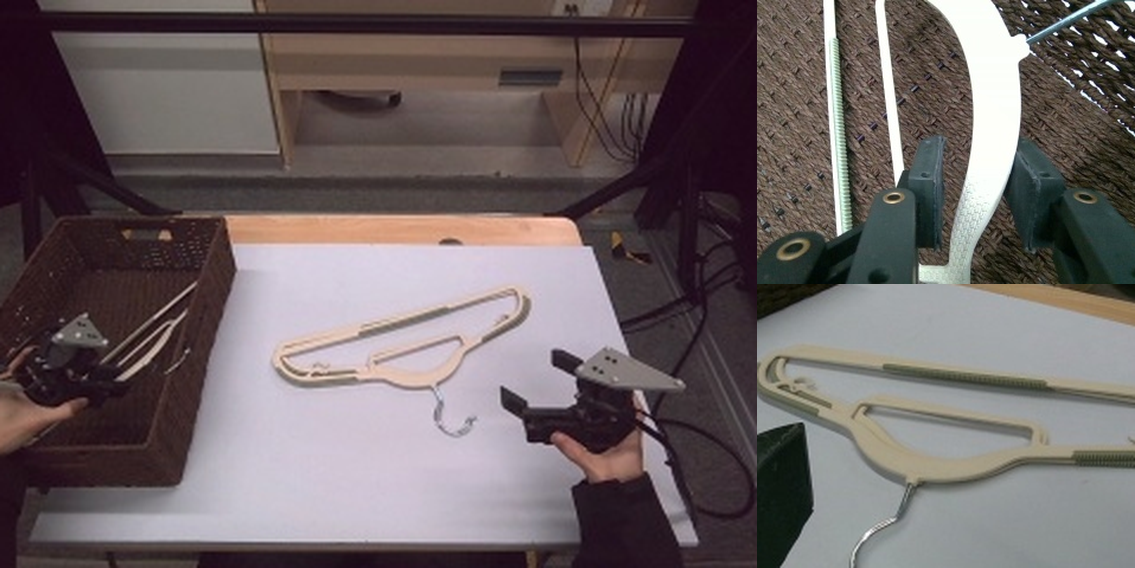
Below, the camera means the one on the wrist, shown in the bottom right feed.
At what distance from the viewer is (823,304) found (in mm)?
490

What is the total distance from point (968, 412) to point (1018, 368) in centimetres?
7.8

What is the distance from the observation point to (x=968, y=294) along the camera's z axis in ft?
1.584

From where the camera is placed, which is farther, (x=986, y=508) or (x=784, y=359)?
(x=784, y=359)

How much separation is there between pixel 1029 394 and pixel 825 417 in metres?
0.172

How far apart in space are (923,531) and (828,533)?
59 mm

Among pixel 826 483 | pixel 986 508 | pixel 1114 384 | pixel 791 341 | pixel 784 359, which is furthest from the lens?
pixel 791 341

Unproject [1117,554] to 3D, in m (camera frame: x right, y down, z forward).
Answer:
(0.097, 0.072, 0.217)

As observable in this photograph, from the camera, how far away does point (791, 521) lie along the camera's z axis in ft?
0.272

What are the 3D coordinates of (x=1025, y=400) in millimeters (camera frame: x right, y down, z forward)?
(67, -22, 322)

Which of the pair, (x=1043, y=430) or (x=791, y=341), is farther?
(x=791, y=341)

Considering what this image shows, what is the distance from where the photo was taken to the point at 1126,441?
0.279 m

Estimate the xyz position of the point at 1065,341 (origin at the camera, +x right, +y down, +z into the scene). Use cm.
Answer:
(11.9, -8.4, 38.1)

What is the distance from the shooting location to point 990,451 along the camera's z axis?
0.928ft

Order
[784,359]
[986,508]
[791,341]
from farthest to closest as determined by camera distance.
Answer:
[791,341], [784,359], [986,508]

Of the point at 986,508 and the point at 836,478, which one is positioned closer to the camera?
the point at 986,508

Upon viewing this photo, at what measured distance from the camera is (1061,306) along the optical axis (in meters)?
0.481

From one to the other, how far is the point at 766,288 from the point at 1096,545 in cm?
44.7

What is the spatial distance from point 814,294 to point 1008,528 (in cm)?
42.2

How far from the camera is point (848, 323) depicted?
448 mm

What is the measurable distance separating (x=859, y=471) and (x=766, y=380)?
156mm

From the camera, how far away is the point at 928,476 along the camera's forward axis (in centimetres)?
26.6

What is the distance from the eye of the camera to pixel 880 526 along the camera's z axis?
0.243 meters
